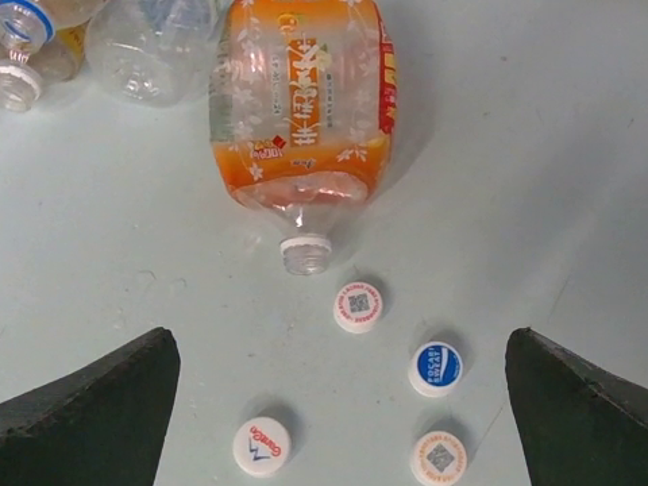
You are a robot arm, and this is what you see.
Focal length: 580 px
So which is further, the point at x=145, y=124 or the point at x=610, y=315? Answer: the point at x=145, y=124
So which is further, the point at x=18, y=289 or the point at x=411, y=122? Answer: the point at x=411, y=122
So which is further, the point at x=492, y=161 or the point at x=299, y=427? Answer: the point at x=492, y=161
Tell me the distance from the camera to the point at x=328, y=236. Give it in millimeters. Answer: 379 mm
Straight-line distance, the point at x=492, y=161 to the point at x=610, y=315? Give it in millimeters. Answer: 129 mm
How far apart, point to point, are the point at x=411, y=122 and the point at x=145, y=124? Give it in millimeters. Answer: 189 mm
